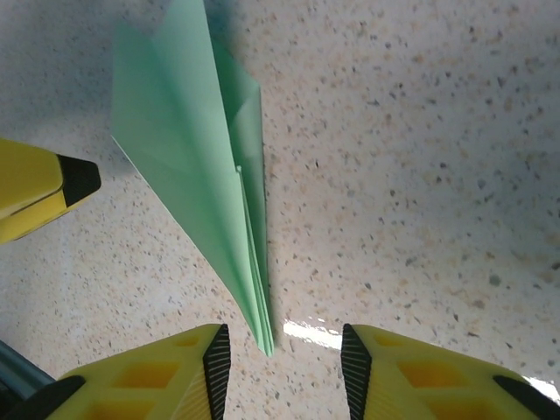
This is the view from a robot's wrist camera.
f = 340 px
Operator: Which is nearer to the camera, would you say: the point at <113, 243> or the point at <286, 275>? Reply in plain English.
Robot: It's the point at <286, 275>.
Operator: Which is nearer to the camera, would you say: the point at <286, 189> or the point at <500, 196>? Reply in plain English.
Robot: It's the point at <500, 196>.
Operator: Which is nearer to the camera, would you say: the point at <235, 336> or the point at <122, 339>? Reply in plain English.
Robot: It's the point at <235, 336>.
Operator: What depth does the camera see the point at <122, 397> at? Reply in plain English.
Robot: I'd say 0.056 m.
